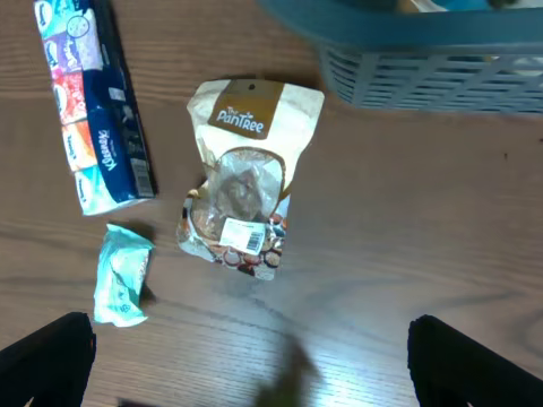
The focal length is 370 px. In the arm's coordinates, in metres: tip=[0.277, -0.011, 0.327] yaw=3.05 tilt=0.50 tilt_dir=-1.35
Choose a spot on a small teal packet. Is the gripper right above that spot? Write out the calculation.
Small teal packet: pixel (127, 248)
Spot straight below the gripper: (296, 239)
Error right in the picture ≈ -0.192 m
Error up in the picture ≈ -0.012 m
Picture right, in the arm's axes = (cos(yaw), sin(yaw)) = (cos(3.05), sin(3.05)) = (-0.996, 0.091)
Picture up, in the arm's axes = (-sin(yaw), cos(yaw)) = (-0.091, -0.996)
Move = error right · picture right + error up · picture up = -0.192 · (-0.996, 0.091) + (-0.012) · (-0.091, -0.996) = (0.192, -0.006) m
Target = tip + move = (0.277, -0.011) + (0.192, -0.006) = (0.469, -0.017) m
Length of the move = √(0.192² + (-0.006)²) = 0.192 m
Lined up (within 0.02 m)? 0.192 ≥ 0.02, so no
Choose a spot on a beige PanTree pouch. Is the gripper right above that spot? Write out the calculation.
Beige PanTree pouch: pixel (255, 117)
Spot straight below the gripper: (296, 239)
Error right in the picture ≈ -0.042 m
Error up in the picture ≈ 0.133 m
Picture right, in the arm's axes = (cos(yaw), sin(yaw)) = (cos(3.05), sin(3.05)) = (-0.996, 0.091)
Picture up, in the arm's axes = (-sin(yaw), cos(yaw)) = (-0.091, -0.996)
Move = error right · picture right + error up · picture up = -0.042 · (-0.996, 0.091) + 0.133 · (-0.091, -0.996) = (0.030, -0.136) m
Target = tip + move = (0.277, -0.011) + (0.030, -0.136) = (0.307, -0.147) m
Length of the move = √(0.030² + (-0.136)²) = 0.139 m
Lined up (within 0.02 m)? 0.139 ≥ 0.02, so no
